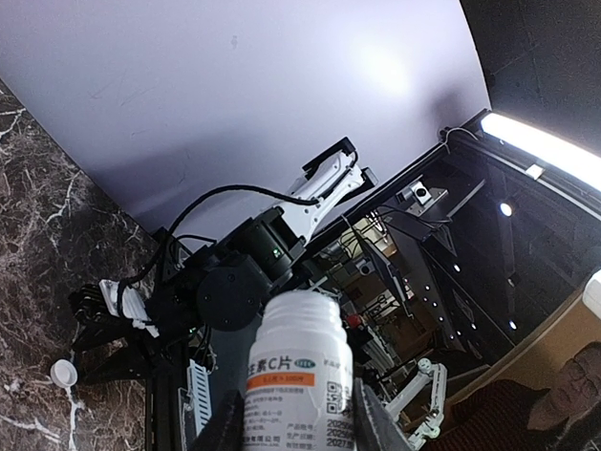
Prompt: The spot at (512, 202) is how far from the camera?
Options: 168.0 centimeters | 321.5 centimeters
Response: 321.5 centimeters

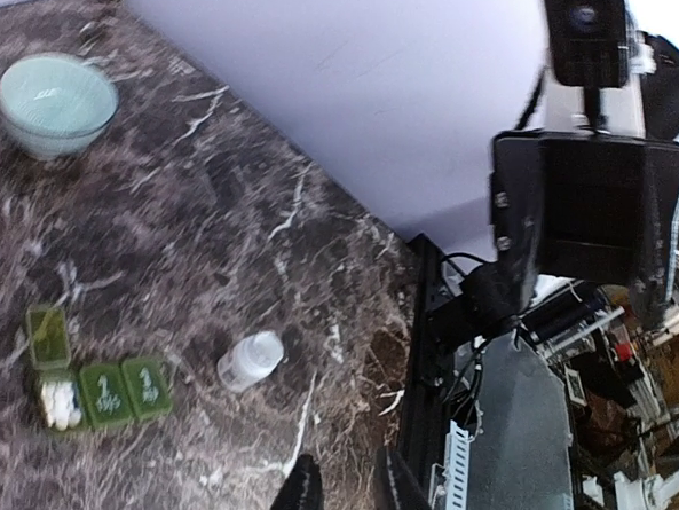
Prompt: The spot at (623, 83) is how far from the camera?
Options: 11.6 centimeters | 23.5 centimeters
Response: 11.6 centimeters

